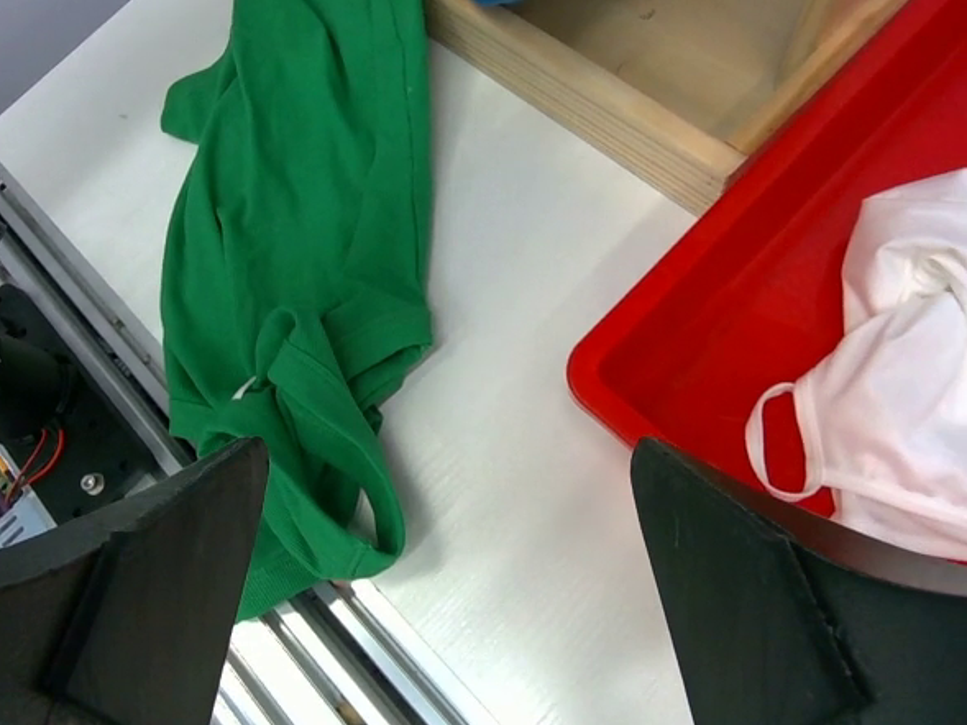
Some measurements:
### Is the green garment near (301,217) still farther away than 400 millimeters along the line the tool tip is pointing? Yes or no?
no

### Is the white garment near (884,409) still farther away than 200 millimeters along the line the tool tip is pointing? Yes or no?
no

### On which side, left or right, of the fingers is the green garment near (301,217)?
left

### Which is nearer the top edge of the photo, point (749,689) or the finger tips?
the finger tips

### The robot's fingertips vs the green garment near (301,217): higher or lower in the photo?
lower

